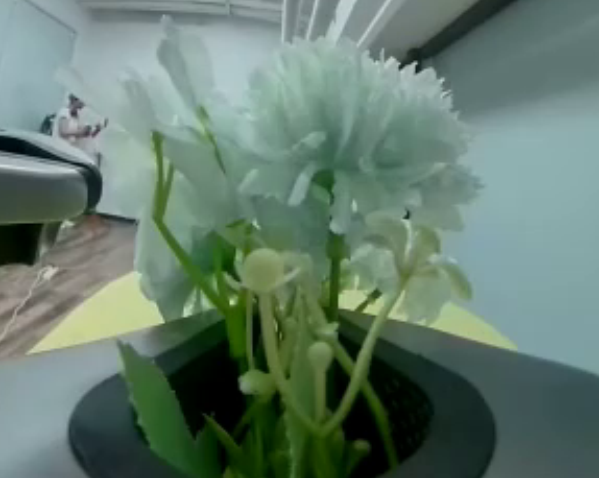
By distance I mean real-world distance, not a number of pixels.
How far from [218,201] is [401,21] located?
5.414ft

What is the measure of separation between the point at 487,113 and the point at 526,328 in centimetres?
84.2

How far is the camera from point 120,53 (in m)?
3.050

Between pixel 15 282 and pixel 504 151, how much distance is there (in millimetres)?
2924

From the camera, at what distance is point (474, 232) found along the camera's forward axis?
50.24 inches

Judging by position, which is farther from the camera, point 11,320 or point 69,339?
point 11,320

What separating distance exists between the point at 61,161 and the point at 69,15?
4.328m

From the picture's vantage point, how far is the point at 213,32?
3168mm

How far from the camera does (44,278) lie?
1983 millimetres

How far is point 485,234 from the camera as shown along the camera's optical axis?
120.8cm

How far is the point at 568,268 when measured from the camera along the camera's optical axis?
78.0 cm

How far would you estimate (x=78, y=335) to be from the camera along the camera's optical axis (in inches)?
17.80

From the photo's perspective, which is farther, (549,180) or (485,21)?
(485,21)

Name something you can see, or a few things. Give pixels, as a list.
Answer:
- thin green stems [289, 449]

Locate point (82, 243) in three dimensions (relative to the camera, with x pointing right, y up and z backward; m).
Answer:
(-2.175, -0.148, -2.849)

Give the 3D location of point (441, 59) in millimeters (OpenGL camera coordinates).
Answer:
(818, 955, -1471)

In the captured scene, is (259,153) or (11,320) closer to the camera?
(259,153)

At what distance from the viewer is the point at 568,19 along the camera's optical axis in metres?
0.632
